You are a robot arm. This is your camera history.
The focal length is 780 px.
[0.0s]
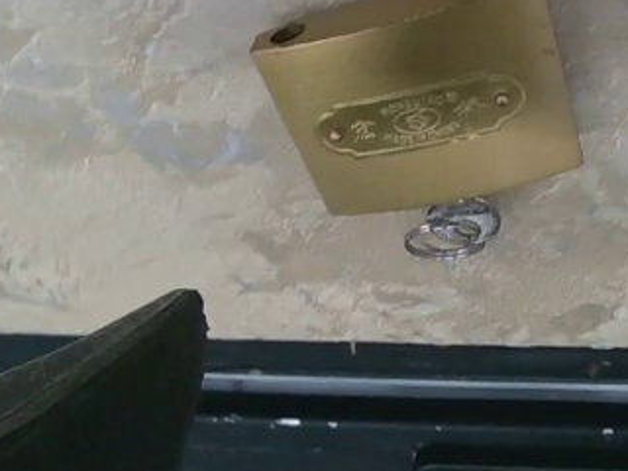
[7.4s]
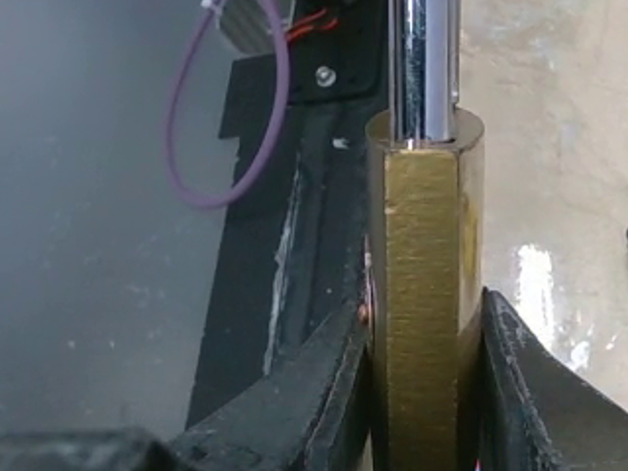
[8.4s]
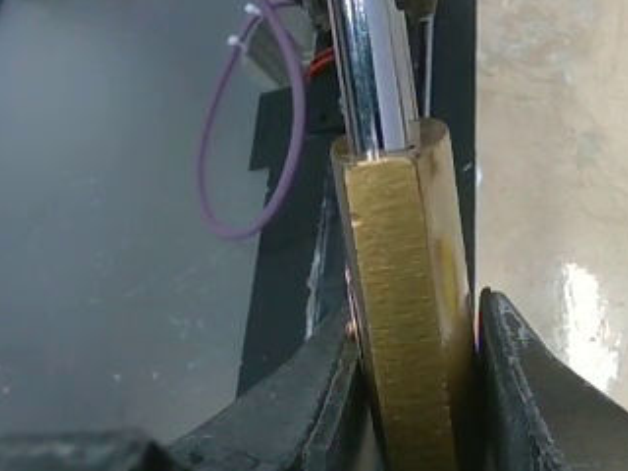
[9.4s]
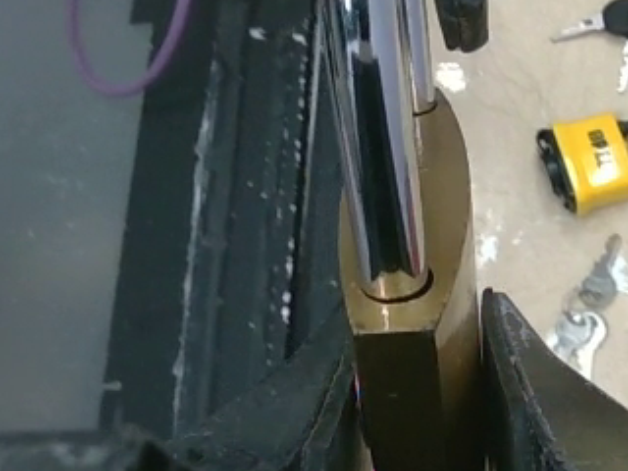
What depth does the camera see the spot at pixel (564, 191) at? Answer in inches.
15.1
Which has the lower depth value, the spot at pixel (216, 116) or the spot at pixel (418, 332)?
spot at pixel (418, 332)
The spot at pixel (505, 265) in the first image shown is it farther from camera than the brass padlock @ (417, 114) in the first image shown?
Yes
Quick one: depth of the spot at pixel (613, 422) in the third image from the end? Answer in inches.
3.2
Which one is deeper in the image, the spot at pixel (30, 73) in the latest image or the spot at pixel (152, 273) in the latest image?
spot at pixel (30, 73) in the latest image
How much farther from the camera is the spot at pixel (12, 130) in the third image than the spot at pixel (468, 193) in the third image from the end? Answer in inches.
25.0
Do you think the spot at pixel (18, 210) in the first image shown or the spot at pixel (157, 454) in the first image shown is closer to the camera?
spot at pixel (157, 454) in the first image shown
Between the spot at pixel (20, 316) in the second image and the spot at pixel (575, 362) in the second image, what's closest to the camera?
spot at pixel (575, 362) in the second image
